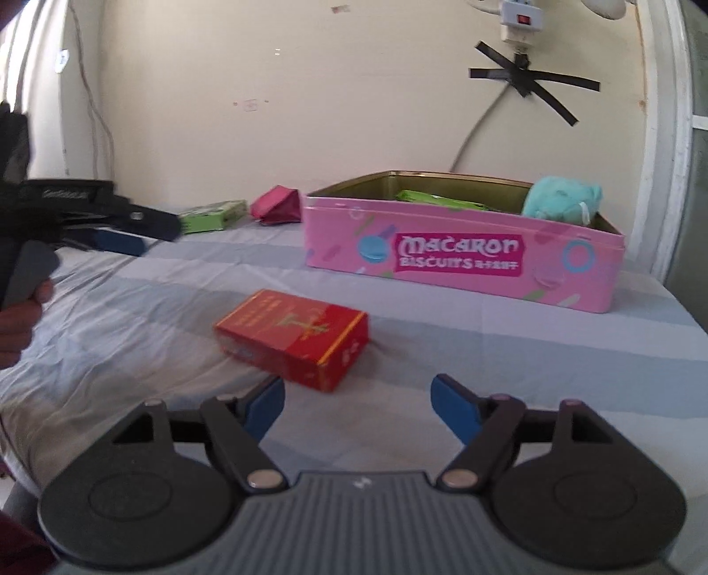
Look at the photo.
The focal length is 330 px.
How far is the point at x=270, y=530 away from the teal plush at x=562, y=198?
366 mm.

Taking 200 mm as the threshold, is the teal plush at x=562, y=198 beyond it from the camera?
Yes.

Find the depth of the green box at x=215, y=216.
465 mm.

